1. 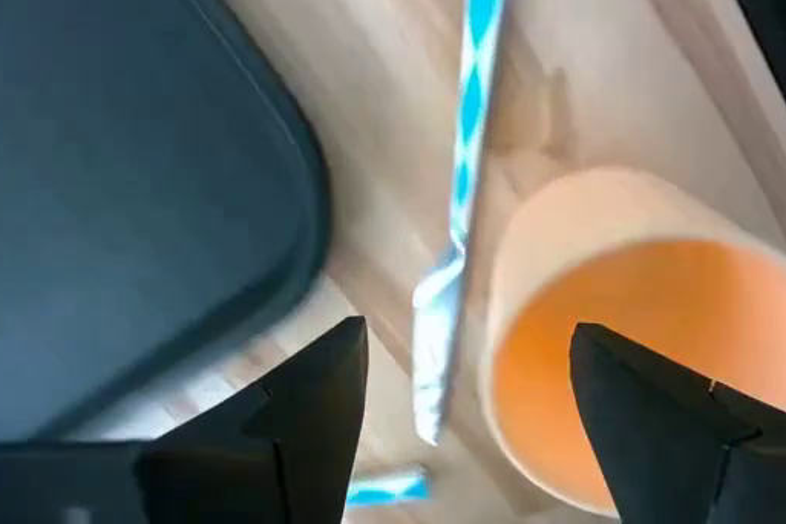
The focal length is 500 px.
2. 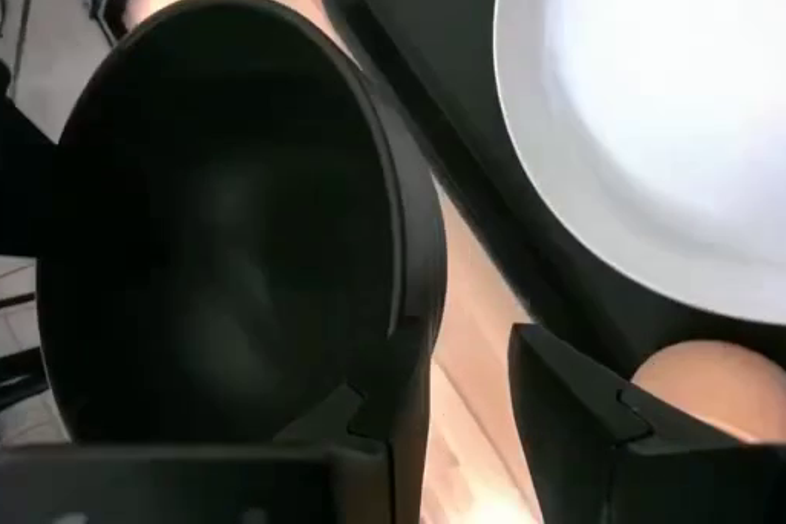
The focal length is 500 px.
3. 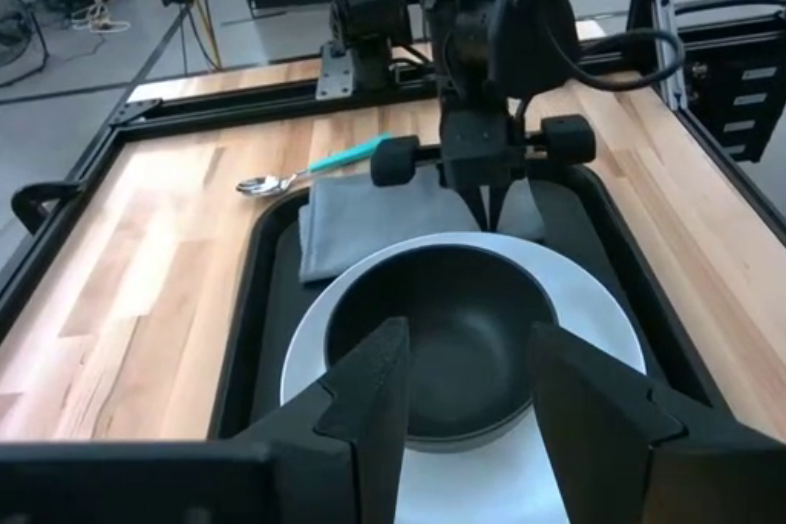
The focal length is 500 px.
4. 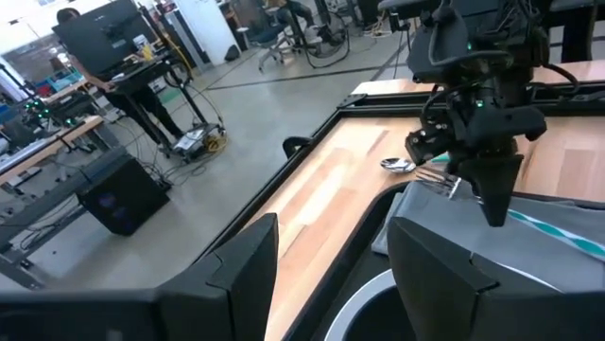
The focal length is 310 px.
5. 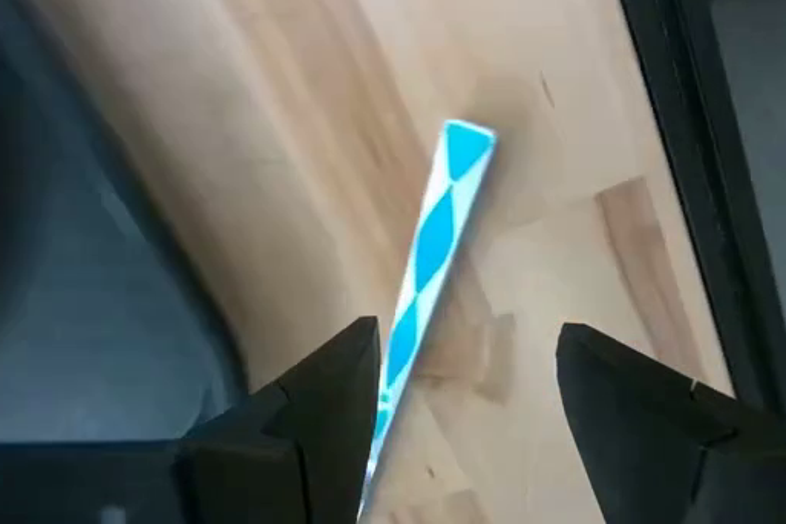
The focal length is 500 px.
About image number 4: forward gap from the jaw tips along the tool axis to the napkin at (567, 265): 0.161 m
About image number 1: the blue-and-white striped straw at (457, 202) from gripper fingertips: 0.100 m
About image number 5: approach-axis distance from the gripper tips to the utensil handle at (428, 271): 0.044 m
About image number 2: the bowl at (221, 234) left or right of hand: left
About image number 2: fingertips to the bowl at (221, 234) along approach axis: 0.085 m
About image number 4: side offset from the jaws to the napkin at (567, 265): right by 0.256 m
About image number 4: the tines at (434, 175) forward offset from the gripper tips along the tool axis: 0.351 m
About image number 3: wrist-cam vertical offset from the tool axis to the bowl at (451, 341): down by 0.144 m
